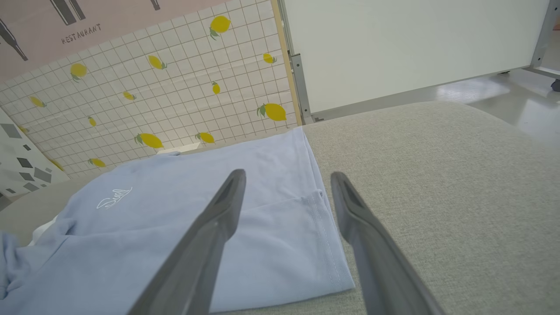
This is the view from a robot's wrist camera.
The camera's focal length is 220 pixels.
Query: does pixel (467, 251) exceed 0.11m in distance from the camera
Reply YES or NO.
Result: YES
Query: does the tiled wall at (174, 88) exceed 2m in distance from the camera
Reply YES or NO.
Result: NO
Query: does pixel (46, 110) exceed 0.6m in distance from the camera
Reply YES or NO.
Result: YES
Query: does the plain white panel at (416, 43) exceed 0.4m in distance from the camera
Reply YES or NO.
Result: YES
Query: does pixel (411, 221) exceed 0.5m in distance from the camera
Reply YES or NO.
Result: NO
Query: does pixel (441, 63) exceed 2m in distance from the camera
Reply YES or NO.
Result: NO
